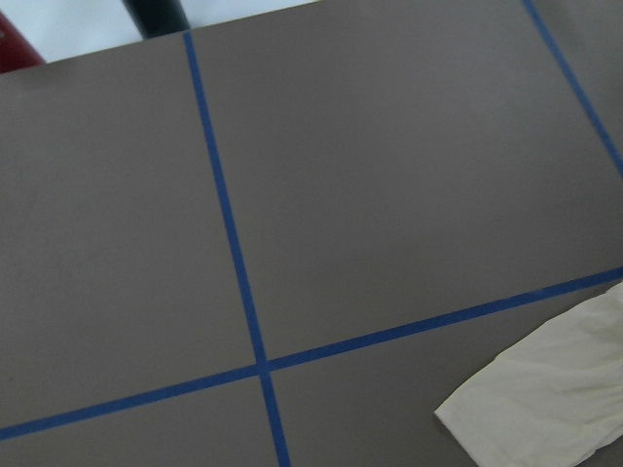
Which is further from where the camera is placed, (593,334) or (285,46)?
(285,46)

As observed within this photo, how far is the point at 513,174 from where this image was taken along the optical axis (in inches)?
16.14

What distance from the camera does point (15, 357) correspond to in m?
0.387

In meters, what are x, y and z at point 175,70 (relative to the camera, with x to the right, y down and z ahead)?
(-0.136, -0.166, 0.452)

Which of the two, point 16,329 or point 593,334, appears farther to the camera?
point 16,329

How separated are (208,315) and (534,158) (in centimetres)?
32.5

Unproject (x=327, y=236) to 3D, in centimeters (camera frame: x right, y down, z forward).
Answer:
(1.4, 0.1, 40.2)

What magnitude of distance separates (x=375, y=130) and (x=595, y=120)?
0.205 meters

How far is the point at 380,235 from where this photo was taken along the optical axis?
1.314 feet

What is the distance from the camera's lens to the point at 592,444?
1.135ft

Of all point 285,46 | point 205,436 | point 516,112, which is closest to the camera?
point 205,436

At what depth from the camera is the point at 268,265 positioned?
0.398 metres

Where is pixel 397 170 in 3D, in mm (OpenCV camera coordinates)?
(79, -60, 415)

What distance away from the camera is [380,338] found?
0.378m

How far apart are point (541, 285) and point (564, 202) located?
79mm

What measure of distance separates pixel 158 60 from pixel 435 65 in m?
0.276

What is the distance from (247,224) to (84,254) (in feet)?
0.491

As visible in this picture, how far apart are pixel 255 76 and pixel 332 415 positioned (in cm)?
32.2

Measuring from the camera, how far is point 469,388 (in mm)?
364

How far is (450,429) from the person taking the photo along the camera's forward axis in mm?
357

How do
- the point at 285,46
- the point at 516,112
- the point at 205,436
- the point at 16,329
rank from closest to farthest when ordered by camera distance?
the point at 205,436 < the point at 16,329 < the point at 516,112 < the point at 285,46

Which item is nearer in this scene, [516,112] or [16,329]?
[16,329]

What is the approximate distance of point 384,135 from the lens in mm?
425
